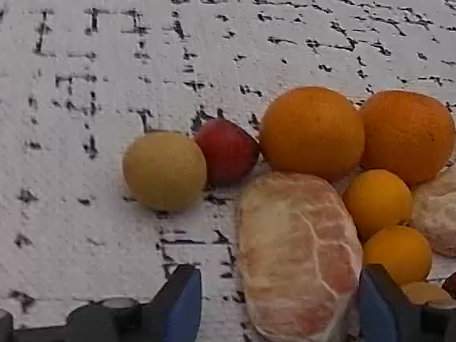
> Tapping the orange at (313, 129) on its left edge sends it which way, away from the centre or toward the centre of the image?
away from the centre
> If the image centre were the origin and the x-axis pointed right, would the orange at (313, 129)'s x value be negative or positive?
positive
